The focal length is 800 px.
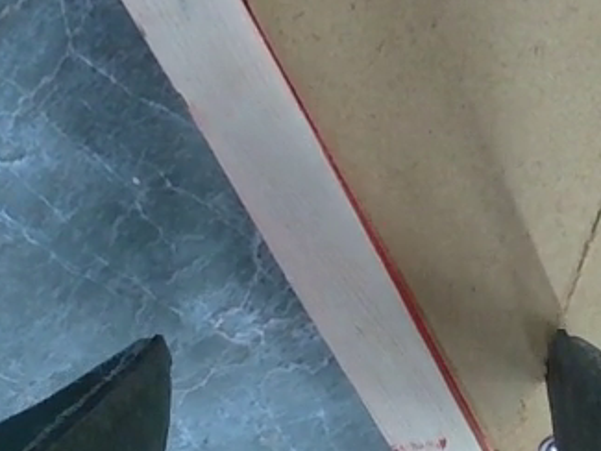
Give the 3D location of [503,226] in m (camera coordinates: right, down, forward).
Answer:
(0.035, 0.000, 0.136)

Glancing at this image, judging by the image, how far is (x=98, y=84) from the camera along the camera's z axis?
5.53 inches

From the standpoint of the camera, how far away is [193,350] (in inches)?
6.45

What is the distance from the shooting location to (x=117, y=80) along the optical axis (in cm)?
14.0

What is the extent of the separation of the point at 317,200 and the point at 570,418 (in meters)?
0.06

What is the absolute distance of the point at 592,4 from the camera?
120 millimetres

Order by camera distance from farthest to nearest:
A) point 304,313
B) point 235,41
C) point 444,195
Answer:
point 304,313, point 444,195, point 235,41

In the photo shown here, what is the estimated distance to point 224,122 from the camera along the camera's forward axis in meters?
0.12

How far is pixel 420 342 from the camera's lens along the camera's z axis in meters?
0.14

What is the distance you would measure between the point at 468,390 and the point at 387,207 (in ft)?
0.14

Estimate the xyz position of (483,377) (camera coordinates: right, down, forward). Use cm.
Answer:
(3.5, 2.9, 14.9)

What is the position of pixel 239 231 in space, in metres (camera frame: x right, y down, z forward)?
(-0.011, 0.001, 0.151)

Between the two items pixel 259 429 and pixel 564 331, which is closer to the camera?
pixel 564 331

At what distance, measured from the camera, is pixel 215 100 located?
0.386 ft

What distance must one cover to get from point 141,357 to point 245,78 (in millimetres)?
49

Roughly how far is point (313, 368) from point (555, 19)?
83mm

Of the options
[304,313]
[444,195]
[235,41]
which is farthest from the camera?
[304,313]

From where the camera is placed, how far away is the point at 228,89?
0.12 meters

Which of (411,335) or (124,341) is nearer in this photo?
(411,335)

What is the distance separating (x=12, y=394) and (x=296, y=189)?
0.283ft

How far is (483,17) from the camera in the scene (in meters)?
0.12

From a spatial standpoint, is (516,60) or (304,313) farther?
(304,313)
